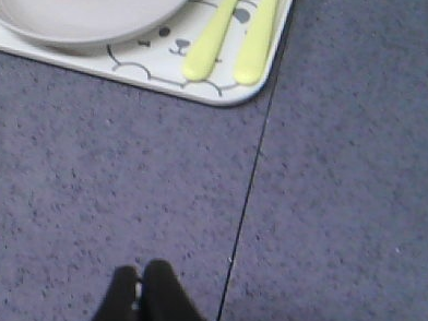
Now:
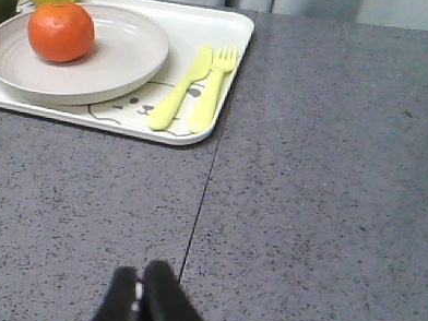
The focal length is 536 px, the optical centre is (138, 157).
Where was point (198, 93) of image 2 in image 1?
[247, 16]
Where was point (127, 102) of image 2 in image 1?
[155, 34]
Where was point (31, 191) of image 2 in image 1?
[45, 176]
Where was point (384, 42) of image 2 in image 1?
out of view
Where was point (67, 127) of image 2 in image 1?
[82, 77]
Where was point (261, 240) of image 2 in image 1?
[321, 245]
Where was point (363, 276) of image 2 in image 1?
out of view
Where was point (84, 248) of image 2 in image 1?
[111, 258]
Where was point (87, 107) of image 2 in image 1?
[106, 47]
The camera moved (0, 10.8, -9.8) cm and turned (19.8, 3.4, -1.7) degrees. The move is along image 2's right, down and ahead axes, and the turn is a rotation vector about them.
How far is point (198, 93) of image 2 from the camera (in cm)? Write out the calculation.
Match in image 1: (247, 16)
Lens distortion: small
With the camera's turn undone = (247, 16) rotated by (-19.8, -3.4, 1.7) degrees = (213, 208)
Disparity in y = 208 - 93 = 115 px
Pixels from centre = 208 - 157 = 51 px
Depth = (focal length · move down - pixels from centre · move ahead) / disparity = (536 · 10.8 - 51 · (-9.8)) / 115 = (5788.8 - (-499.8)) / 115 = 6288.6 / 115 = 54.7 cm
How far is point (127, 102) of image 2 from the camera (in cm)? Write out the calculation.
Match in image 1: (155, 34)
Lens distortion: small
With the camera's turn undone = (155, 34) rotated by (-19.8, -3.4, 1.7) degrees = (124, 222)
Disparity in y = 222 - 102 = 120 px
Pixels from centre = 222 - 157 = 65 px
Depth = (focal length · move down - pixels from centre · move ahead) / disparity = (536 · 10.8 - 65 · (-9.8)) / 120 = (5788.8 - (-637)) / 120 = 6425.8 / 120 = 53.5 cm
